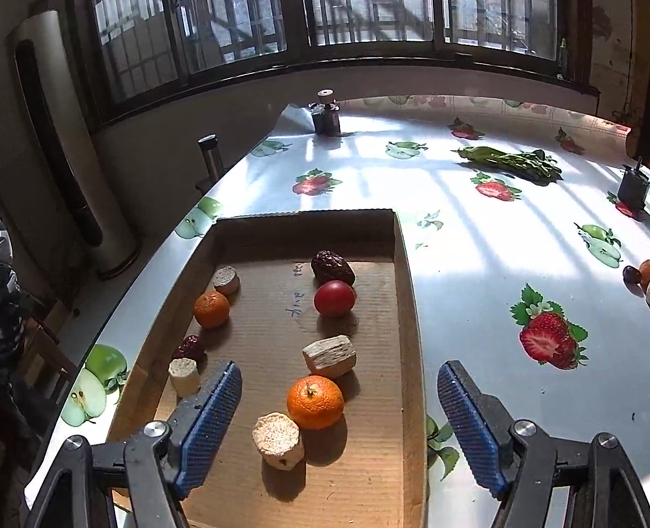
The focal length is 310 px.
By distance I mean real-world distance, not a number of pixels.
Checking: how far is point x=566, y=307 from point x=495, y=510? Answer: 19.6 cm
Could you tell me how far apart point x=242, y=76 and point x=467, y=291 really are? Answer: 137.6 cm
Camera distance of point x=182, y=73? Answer: 130.6 cm
Point x=219, y=173 is how far from the camera? Answer: 115.3 cm
As seen in the photo, which lies farther from the camera: point x=467, y=291 or point x=382, y=37? Answer: Point x=382, y=37
What distance separates point x=566, y=307 from the camera? Answer: 22.8 cm
